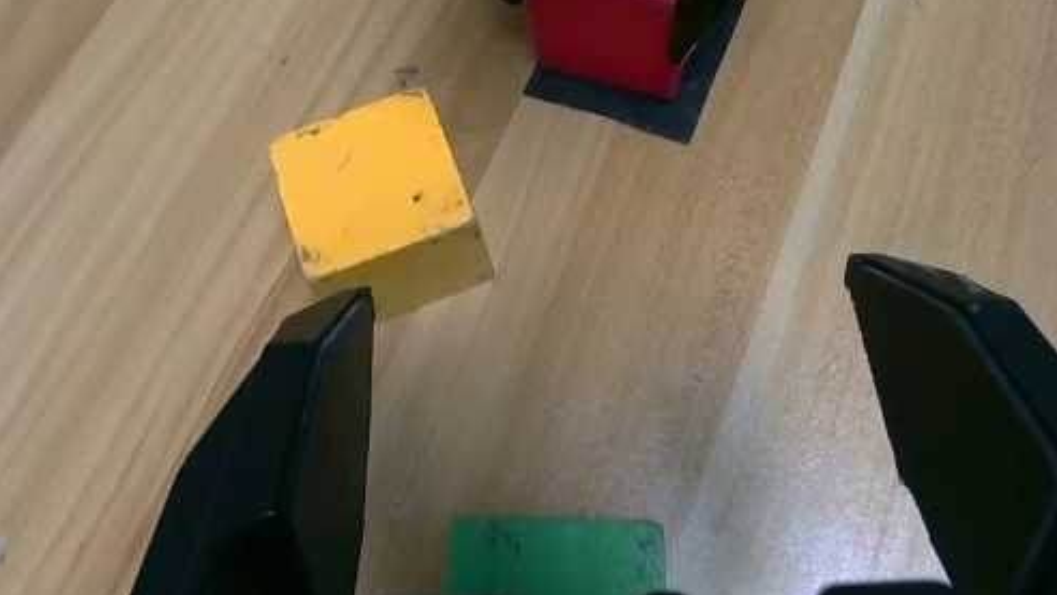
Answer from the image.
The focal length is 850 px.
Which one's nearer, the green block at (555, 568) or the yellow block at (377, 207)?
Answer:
The green block.
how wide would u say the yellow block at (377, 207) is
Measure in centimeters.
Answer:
3.9cm.
